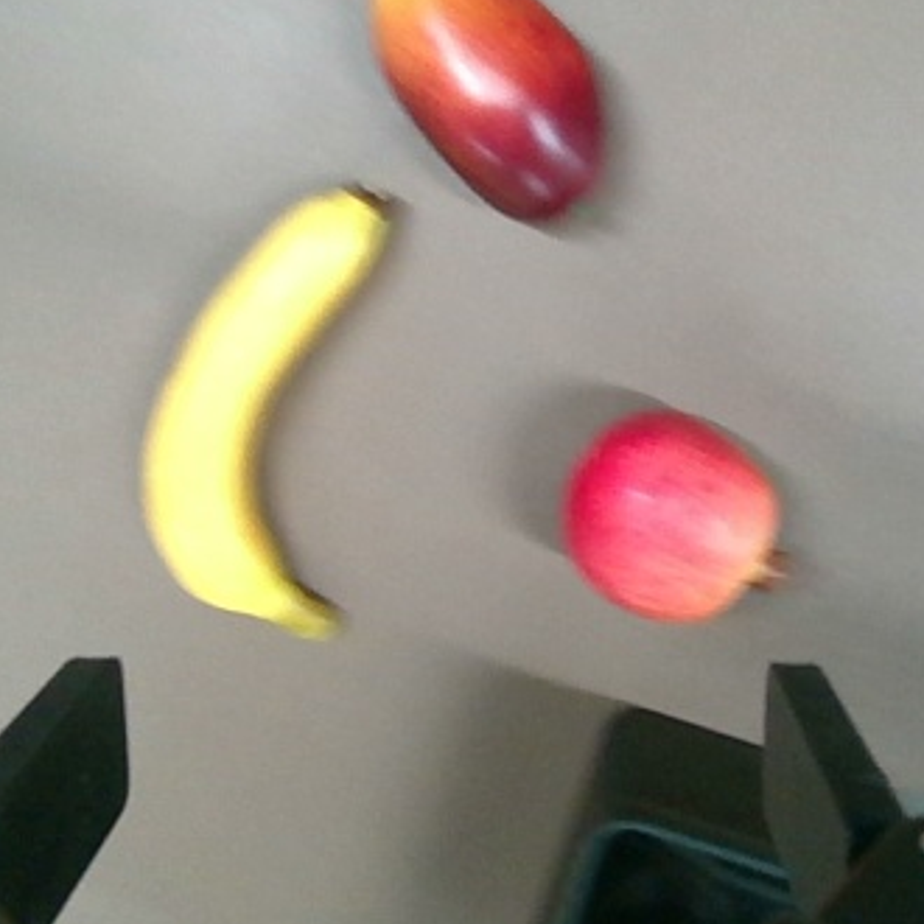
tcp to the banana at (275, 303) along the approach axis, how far About 26.4 cm along the axis.
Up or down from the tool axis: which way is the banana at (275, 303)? In the gripper's frame, the vertical direction toward the banana at (275, 303) is up.
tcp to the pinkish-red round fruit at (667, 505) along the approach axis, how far About 22.0 cm along the axis.
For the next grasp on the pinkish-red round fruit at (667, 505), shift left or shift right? Right, that's it.
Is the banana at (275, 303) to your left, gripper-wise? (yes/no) yes
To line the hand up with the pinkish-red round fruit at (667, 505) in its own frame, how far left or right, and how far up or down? It's 6.5 cm right and 2.7 cm down in the gripper's frame.
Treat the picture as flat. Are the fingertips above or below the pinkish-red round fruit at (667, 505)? The fingertips appear below the pinkish-red round fruit at (667, 505) in the picture.
